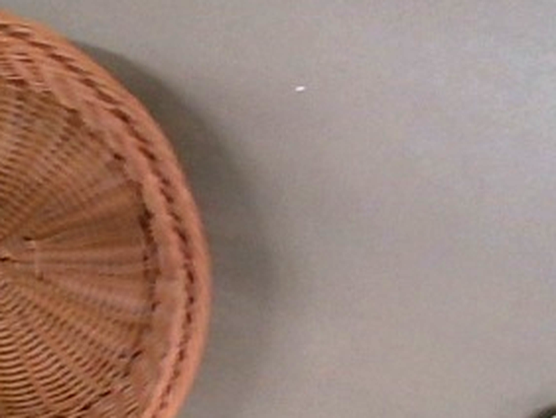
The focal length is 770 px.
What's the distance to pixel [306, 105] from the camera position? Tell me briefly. The distance between the lens and pixel [306, 105] is 42.8 centimetres.
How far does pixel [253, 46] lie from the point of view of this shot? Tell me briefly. In camera coordinates, pixel [253, 46] has a depth of 42.5 centimetres.
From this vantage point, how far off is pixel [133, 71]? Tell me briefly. Along the camera's viewing axis, pixel [133, 71] is 43.4 centimetres out.
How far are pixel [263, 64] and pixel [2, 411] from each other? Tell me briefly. distance from pixel [263, 64] to pixel [2, 411] is roughly 26.9 centimetres
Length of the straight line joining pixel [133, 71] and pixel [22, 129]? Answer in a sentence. The real-world distance between pixel [133, 71] and pixel [22, 129] is approximately 7.1 centimetres.
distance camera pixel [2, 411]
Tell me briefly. Judging by eye, pixel [2, 411] is 46.8 centimetres from the camera.
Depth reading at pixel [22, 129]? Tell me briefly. The distance between the lens and pixel [22, 129] is 43.2 centimetres.
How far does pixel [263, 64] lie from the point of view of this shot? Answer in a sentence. From where the picture was taken, pixel [263, 64] is about 42.6 centimetres away.
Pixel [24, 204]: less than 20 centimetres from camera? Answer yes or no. no
